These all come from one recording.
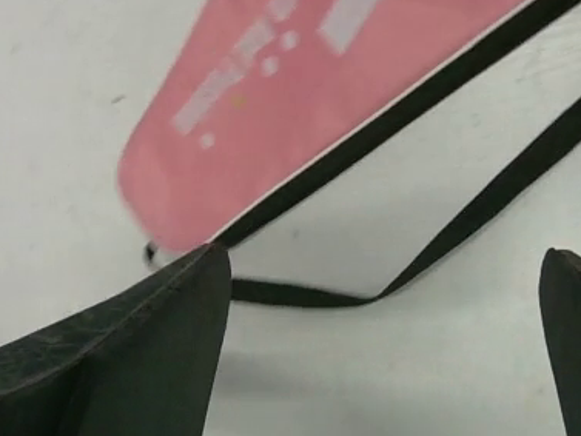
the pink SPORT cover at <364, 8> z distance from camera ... 37.3 centimetres
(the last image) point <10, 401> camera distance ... 7.1 centimetres
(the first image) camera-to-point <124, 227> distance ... 56.9 centimetres
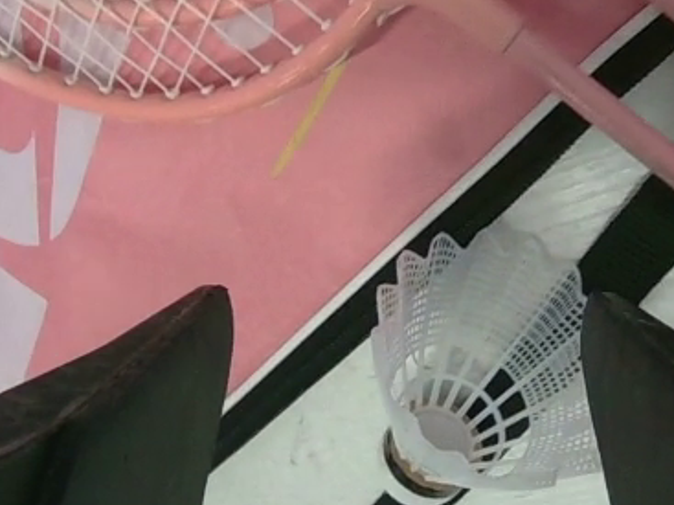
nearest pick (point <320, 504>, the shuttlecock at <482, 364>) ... the shuttlecock at <482, 364>
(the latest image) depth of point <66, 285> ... 24.7 centimetres
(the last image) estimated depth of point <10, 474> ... 7.4 centimetres
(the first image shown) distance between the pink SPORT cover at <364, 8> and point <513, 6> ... 8.7 centimetres
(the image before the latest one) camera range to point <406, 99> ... 38.0 centimetres
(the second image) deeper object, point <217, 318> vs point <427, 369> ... point <427, 369>
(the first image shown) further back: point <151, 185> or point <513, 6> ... point <151, 185>
